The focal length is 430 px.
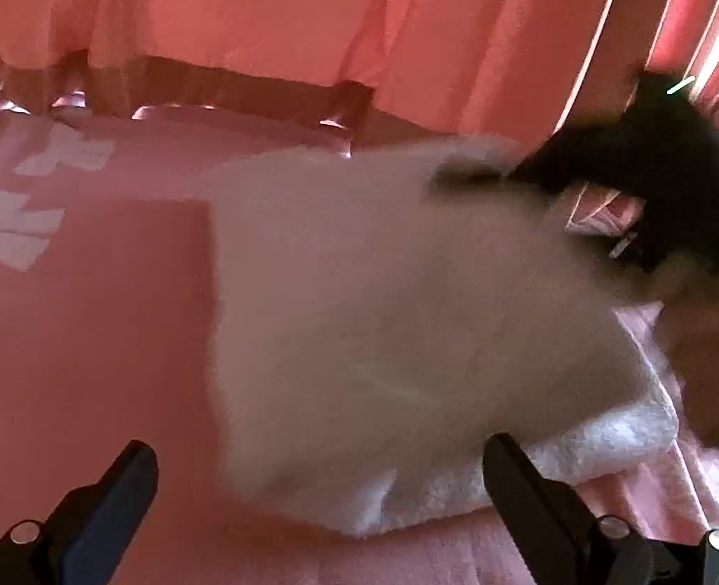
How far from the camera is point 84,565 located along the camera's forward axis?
5.9 centimetres

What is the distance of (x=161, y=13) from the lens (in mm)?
336

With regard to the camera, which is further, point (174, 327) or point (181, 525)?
point (174, 327)

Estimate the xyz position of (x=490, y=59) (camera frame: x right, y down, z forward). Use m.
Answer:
(0.158, -0.274, 0.440)

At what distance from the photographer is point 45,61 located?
1.018 feet

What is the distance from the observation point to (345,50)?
44.0 centimetres

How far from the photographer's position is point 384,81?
46.7cm

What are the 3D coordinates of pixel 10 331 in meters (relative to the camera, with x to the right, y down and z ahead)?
(-0.185, 0.017, 0.176)

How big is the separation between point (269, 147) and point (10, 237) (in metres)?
0.317

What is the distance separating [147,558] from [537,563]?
0.454 feet

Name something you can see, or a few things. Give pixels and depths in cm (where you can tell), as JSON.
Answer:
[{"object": "white fluffy garment", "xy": [410, 339]}, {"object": "pink blanket", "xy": [94, 311], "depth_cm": 21.1}]

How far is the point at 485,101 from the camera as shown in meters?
0.474

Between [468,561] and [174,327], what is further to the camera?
[174,327]

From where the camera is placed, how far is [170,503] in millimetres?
150

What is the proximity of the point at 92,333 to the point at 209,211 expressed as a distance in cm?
15.9

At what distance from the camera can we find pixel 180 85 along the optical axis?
418 millimetres

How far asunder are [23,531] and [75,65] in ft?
1.541

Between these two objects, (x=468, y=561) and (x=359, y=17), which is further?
(x=359, y=17)
